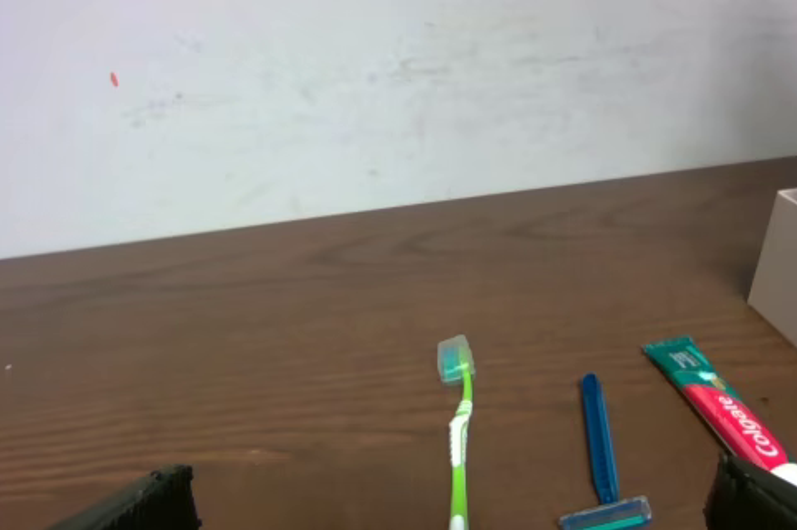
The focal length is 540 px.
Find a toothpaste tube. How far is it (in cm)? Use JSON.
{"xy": [675, 355], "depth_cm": 35.1}
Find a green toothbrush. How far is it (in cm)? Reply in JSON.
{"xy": [454, 350], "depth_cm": 37.3}
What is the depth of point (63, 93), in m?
0.51
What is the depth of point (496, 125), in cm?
58.4
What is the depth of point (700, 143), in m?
0.63
